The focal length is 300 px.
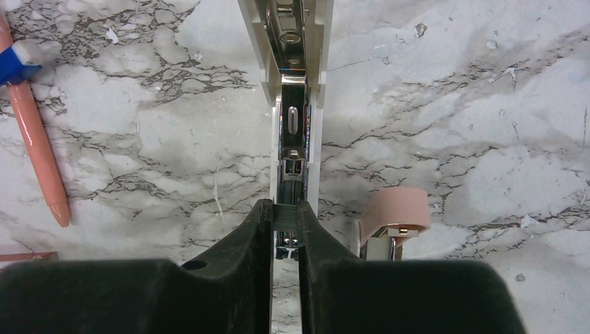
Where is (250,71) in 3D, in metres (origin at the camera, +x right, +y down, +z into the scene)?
(-0.028, -0.059, 0.182)

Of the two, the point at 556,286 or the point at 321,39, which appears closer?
the point at 321,39

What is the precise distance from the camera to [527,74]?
0.566 feet

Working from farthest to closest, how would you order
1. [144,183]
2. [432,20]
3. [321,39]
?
[144,183], [432,20], [321,39]

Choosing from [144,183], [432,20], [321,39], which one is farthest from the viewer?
[144,183]

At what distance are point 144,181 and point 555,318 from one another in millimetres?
281

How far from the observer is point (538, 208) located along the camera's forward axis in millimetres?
183

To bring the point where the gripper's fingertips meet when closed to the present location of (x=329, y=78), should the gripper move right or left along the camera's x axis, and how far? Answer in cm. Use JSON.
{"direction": "right", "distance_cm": 2.5}

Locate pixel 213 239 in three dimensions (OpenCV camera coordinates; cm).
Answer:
(-5.5, 4.6, 19.9)

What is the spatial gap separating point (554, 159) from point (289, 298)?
0.185m

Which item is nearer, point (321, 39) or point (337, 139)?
point (321, 39)

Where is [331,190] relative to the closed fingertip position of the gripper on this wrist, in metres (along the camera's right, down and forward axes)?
(0.027, -0.005, 0.040)

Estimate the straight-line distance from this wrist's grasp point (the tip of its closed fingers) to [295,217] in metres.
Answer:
0.007

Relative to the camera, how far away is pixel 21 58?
0.164 metres

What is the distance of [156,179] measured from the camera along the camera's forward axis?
19.6 centimetres

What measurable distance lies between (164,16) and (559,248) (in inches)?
11.08

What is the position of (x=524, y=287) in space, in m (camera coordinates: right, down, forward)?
(0.146, 0.076, 0.191)

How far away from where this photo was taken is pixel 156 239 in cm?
20.2

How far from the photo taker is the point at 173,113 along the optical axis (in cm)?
18.9

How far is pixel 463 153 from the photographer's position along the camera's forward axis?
18.1cm

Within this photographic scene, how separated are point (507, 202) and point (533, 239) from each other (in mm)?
30

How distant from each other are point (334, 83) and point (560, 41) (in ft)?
0.422

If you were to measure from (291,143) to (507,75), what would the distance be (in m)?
0.134

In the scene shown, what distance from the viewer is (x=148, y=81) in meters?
0.187

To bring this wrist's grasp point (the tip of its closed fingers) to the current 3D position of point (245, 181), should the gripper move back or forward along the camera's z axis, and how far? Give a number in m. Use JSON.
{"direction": "forward", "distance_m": 0.043}

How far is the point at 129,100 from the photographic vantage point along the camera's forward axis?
189 mm

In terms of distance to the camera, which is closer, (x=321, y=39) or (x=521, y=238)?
(x=321, y=39)
